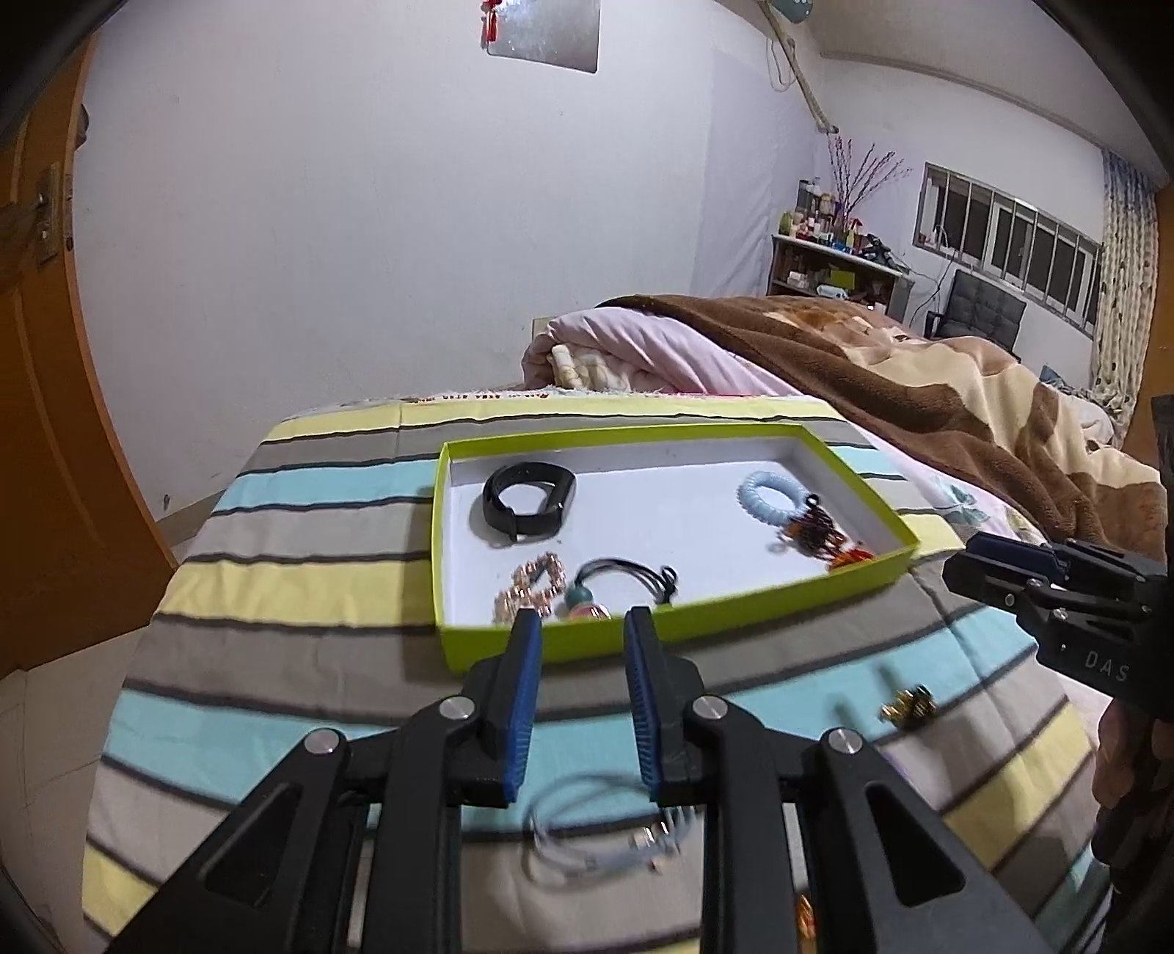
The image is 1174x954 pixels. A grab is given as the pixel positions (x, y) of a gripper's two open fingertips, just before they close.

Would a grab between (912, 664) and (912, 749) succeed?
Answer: Yes

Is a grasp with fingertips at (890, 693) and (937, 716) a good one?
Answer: No

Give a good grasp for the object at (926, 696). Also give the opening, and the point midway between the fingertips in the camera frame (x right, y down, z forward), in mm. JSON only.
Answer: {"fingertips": [[913, 677], [920, 735]], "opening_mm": 37, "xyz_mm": [174, 104, 168]}

